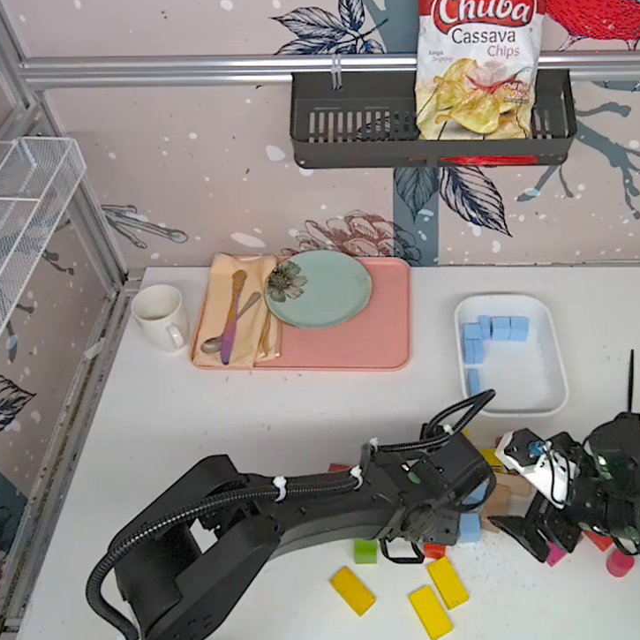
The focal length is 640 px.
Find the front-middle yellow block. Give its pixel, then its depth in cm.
(434, 619), 82.6 cm
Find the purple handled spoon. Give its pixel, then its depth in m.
(227, 343), 1.106 m
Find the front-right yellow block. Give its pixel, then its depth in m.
(455, 592), 0.843 m
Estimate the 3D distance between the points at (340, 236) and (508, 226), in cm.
32.0
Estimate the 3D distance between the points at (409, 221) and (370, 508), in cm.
71.1
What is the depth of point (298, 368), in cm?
108.0
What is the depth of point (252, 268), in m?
1.218
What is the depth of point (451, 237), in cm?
121.7
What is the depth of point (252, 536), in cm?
46.9
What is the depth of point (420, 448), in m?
0.722
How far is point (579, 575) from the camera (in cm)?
86.3
